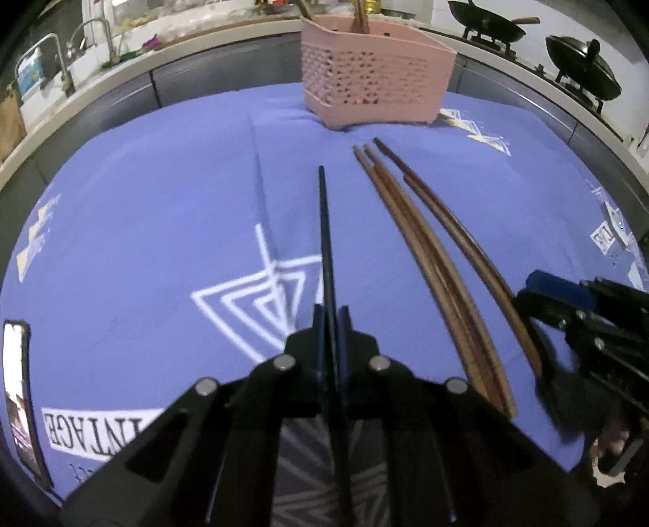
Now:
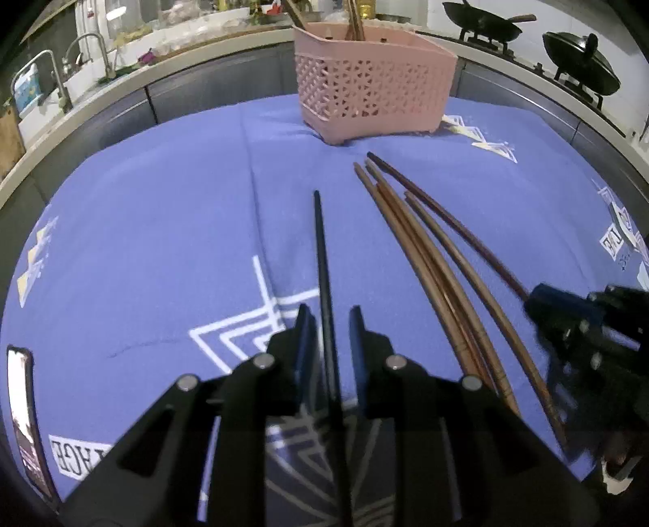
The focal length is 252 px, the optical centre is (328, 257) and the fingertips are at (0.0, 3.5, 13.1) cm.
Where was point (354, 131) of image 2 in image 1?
[355, 118]
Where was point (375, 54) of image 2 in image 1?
[378, 46]
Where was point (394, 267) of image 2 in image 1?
[388, 241]
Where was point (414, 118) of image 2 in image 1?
[412, 108]
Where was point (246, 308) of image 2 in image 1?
[247, 272]
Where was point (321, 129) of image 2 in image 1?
[323, 115]
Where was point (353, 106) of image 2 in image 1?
[354, 94]
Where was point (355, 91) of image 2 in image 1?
[357, 81]
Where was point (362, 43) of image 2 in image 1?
[366, 36]
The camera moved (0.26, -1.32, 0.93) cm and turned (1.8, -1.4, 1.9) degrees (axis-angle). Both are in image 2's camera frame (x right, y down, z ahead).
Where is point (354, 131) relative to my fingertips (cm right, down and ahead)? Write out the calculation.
In image 1: (355, 118)
Lens distortion: too large to triangulate
Depth by eye ~ 22.3 cm
Right of the camera ~ 2.6 cm
Down from the camera ~ -12.2 cm
From the fingertips = (right, down, depth) - fingertips = (2.6, -12.2, 22.3) - (0.0, 3.5, 13.1) = (2.6, -15.7, 9.2) cm
Would the fingertips close on that exact spot? no
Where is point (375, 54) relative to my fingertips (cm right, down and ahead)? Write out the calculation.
In image 1: (378, 46)
Lens distortion: too large to triangulate
Depth by eye ~ 15.9 cm
Right of the camera ~ 4.0 cm
Down from the camera ~ -17.3 cm
From the fingertips = (right, down, depth) - fingertips = (4.0, -17.3, 15.9) - (0.0, 3.5, 13.1) = (4.0, -20.8, 2.8) cm
Would the fingertips close on that exact spot? no
